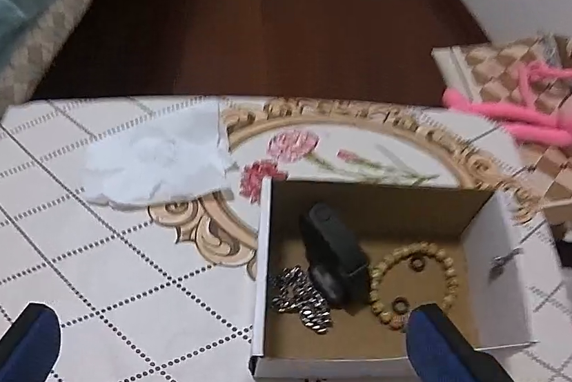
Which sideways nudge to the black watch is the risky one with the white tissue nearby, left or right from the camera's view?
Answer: left
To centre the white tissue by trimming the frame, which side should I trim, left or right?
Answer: right
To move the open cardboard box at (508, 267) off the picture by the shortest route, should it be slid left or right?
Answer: right
